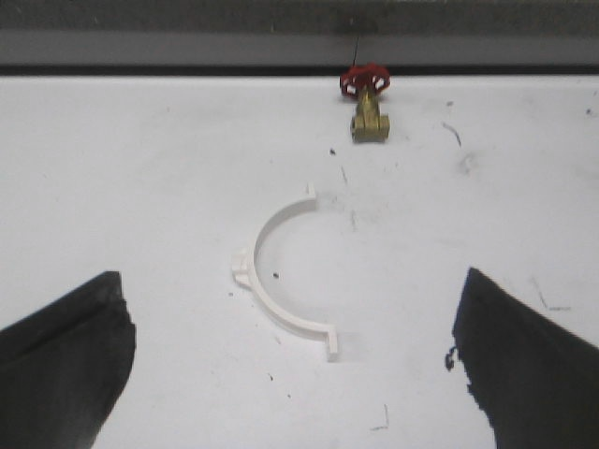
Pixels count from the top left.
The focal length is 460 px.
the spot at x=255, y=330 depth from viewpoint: 33.7 centimetres
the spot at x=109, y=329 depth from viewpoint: 9.2 centimetres
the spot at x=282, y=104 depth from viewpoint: 47.8 centimetres
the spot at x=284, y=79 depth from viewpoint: 50.3 centimetres
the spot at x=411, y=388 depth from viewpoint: 31.7 centimetres
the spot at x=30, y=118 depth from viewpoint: 45.1 centimetres
